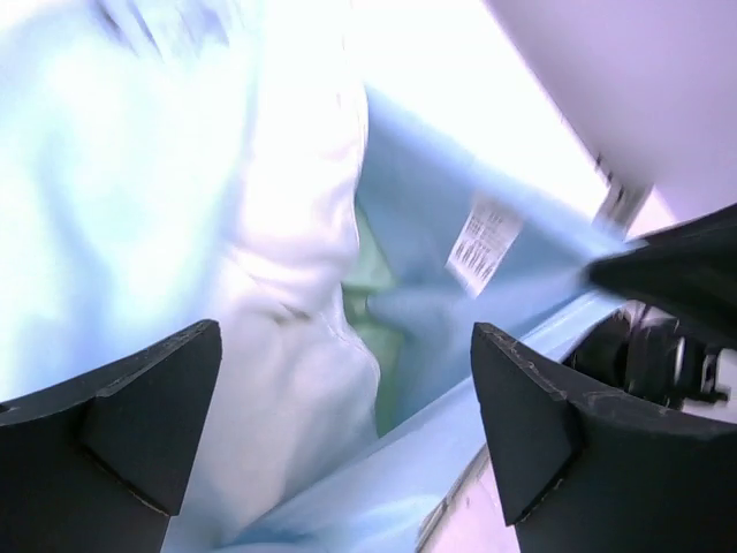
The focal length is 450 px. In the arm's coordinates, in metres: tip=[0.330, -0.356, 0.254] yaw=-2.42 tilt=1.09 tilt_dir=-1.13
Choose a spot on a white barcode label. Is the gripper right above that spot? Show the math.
White barcode label: pixel (492, 227)
Where the gripper would land: (217, 337)
Offset right in the image ≈ 0.100 m
Offset up in the image ≈ 0.055 m
Image right, in the arm's axes = (cos(yaw), sin(yaw)) = (cos(-2.42), sin(-2.42)) = (-0.751, -0.661)
Image up, in the arm's axes = (-sin(yaw), cos(yaw)) = (0.661, -0.751)
Move = offset right × image right + offset up × image up = 0.100 × (-0.751, -0.661) + 0.055 × (0.661, -0.751) = (-0.039, -0.107) m
Target = tip + move = (0.330, -0.356) + (-0.039, -0.107) = (0.291, -0.463) m
Distance to move = √((-0.039)² + (-0.107)²) = 0.114 m
Lined up (within 0.02 m)? 0.114 ≥ 0.02, so no
